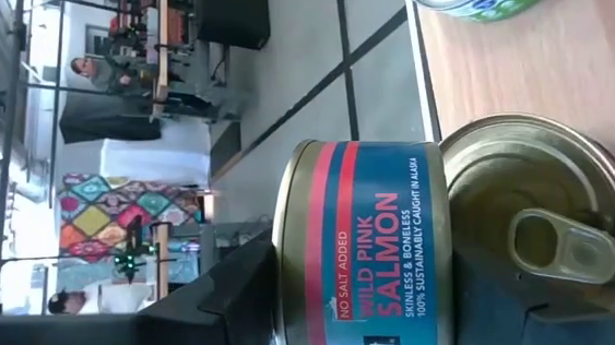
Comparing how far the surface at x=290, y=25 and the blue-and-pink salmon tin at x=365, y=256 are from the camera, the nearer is the blue-and-pink salmon tin at x=365, y=256.
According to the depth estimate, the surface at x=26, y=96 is 4.09 meters from the camera.
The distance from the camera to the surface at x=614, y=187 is 0.10 meters.
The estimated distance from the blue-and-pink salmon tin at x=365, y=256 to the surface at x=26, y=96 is 5.16 meters.
